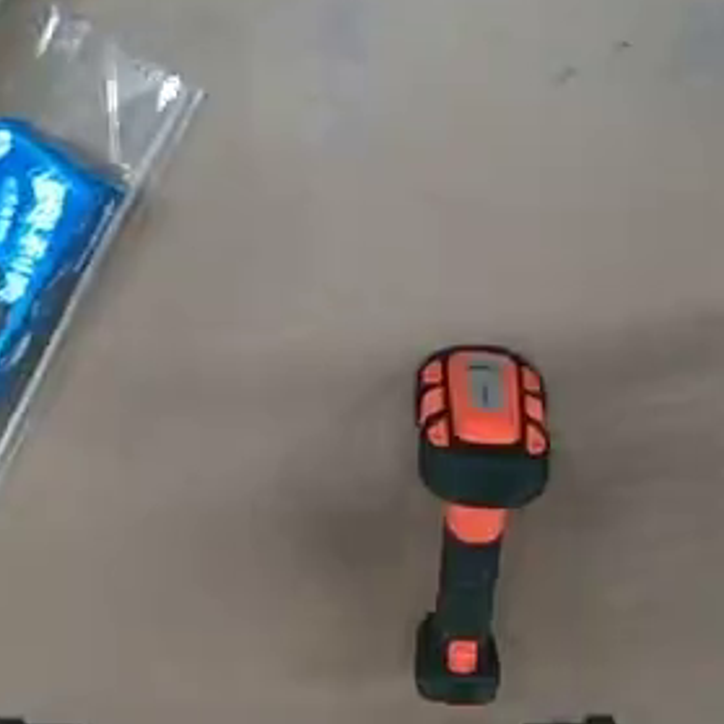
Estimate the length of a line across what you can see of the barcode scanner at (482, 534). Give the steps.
Real span ≈ 20.1 cm
Edge pixels: (482, 346), (482, 701)
Span in the image = 701 - 346 = 355 px
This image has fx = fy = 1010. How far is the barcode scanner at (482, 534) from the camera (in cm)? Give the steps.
Distance from the camera = focal length * real span / span in the image = 1010 * 20.1 / 355 = 57.2 cm
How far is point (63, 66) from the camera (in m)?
0.550
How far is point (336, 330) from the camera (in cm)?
58.4
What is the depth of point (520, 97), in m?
0.550
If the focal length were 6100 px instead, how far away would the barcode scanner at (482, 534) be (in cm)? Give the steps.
Distance from the camera = focal length * real span / span in the image = 6100 * 20.1 / 355 = 345.4 cm
